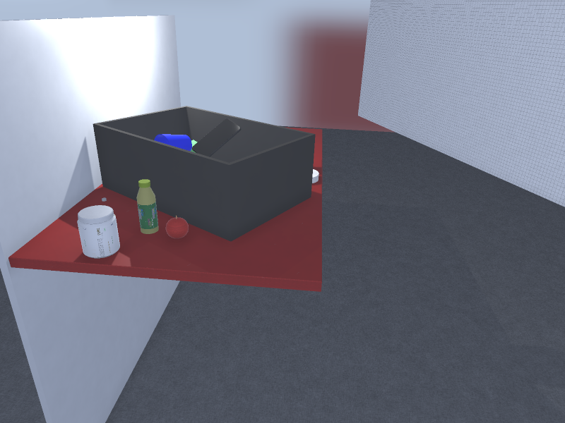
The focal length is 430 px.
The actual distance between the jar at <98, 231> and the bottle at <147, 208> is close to 0.16 meters.
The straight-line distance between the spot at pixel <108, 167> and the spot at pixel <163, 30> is 0.90 meters.
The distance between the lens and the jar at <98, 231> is 1.02 meters.
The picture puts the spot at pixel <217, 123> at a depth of 1.59 meters.
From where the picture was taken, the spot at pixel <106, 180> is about 1.44 meters away.
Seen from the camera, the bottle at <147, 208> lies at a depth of 1.15 meters.
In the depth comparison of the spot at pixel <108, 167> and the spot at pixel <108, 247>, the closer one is the spot at pixel <108, 247>.
